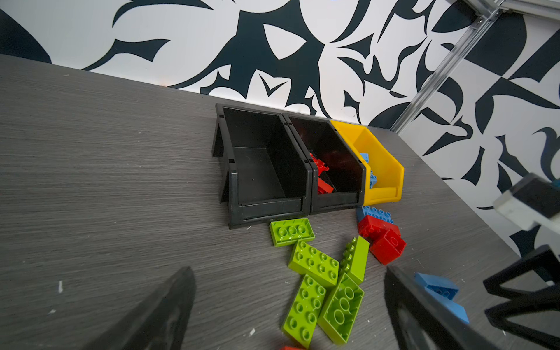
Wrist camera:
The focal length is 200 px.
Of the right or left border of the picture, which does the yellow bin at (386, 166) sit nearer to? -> Right.
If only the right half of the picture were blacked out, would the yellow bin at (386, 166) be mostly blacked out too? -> Yes.
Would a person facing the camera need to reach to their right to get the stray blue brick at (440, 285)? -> No.
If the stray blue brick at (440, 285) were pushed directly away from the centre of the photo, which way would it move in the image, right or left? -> Right.
